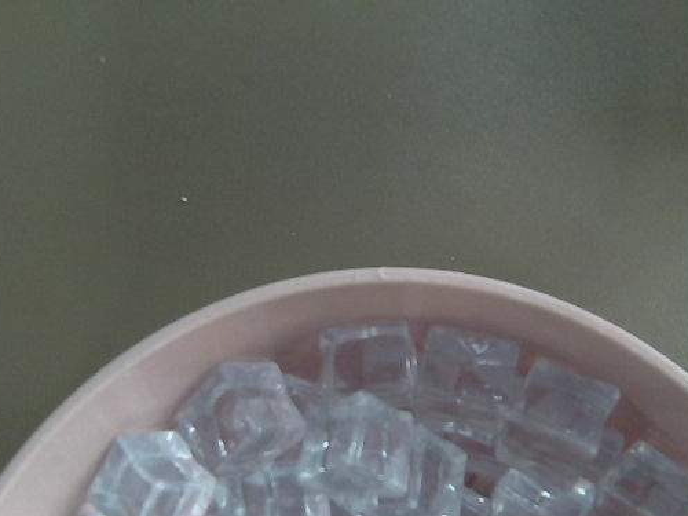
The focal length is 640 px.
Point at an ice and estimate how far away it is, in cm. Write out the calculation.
Location: (240, 418)
Edges: (191, 447), (285, 388)
Span in the image = sqrt((285 - 191)^2 + (447 - 388)^2) = 111 px
Actual span: about 3.0 cm
Distance from the camera = focal length * actual span / span in the image = 640 * 3.0 / 111 = 17.3 cm
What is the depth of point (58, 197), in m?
0.249
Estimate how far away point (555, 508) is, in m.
0.164
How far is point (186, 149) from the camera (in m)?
0.252
